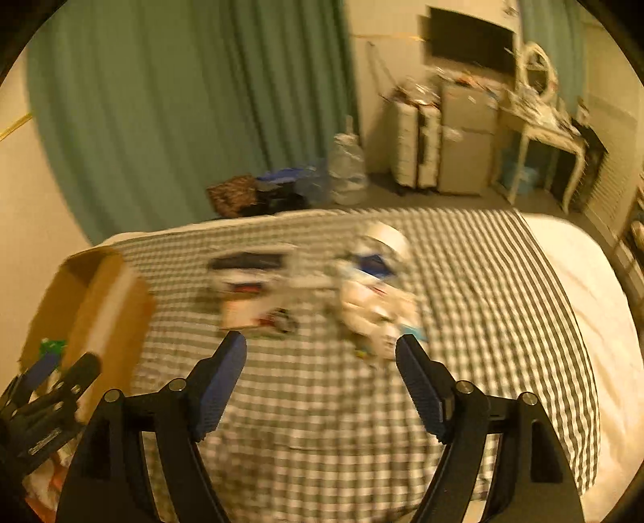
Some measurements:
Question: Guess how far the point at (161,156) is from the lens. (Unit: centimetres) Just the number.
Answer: 88.8

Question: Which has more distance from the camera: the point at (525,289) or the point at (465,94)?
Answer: point at (465,94)

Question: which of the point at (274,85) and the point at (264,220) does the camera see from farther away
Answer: point at (274,85)

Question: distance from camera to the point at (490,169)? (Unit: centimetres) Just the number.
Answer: 145.5

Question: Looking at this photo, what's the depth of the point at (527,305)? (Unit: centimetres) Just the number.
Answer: 27.1

